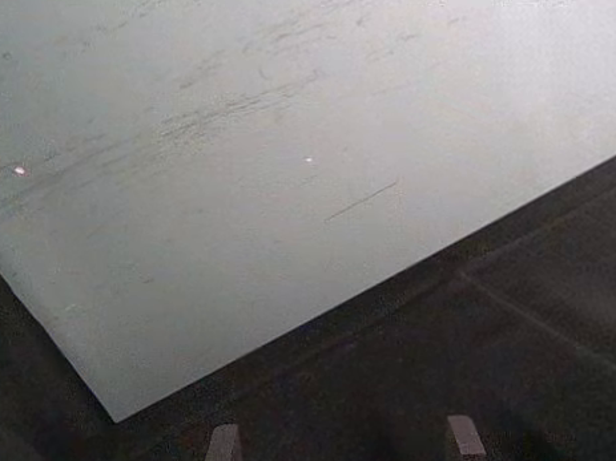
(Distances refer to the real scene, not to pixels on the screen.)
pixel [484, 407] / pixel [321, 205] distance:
48 cm.
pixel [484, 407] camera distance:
31 cm.
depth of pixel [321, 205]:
76 cm.
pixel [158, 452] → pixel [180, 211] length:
37 cm.
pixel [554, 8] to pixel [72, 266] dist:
78 cm.
